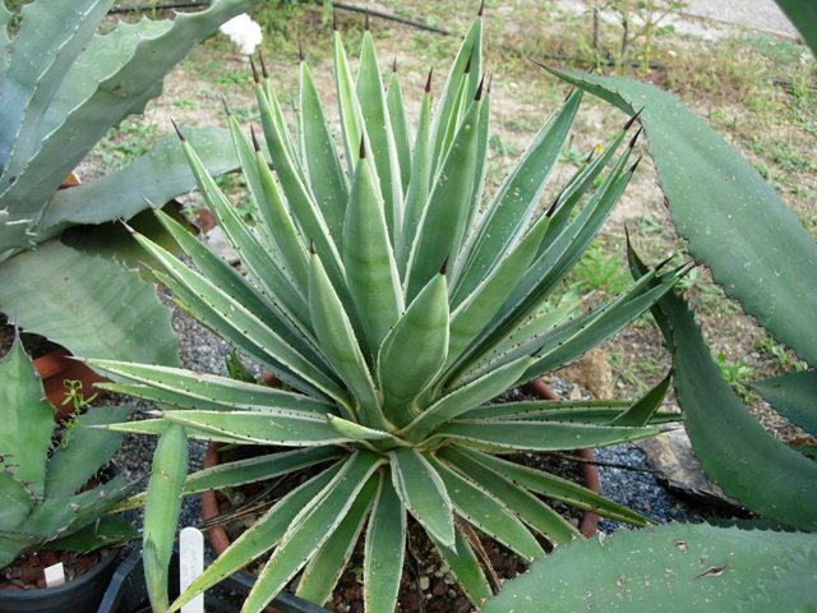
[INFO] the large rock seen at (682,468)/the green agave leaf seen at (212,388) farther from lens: the large rock
